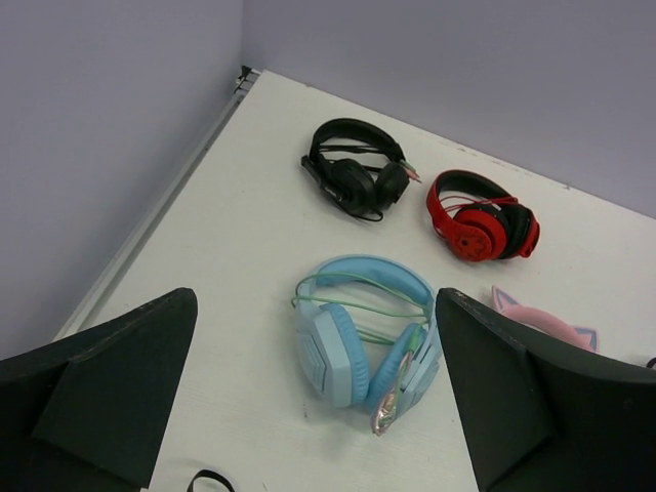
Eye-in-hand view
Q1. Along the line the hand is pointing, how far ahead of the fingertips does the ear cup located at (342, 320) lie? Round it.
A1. ~0.13 metres

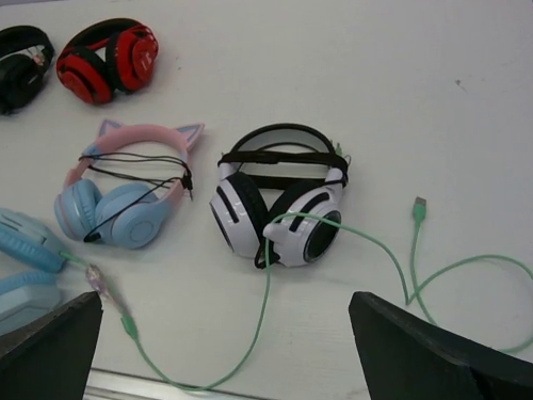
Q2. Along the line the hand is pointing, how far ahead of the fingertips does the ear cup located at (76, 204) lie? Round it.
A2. ~0.29 metres

